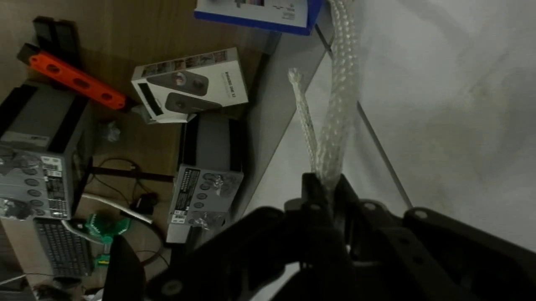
[request] How far is the box seen at (186, 86) from where the picture was taken in m?
[reply] About 0.669 m
[request] In the real world, how long is the box seen at (186, 86) in m?
[reply] About 0.229 m
[request] Would you mind estimating how wide the box seen at (186, 86) is in m?
[reply] About 0.133 m
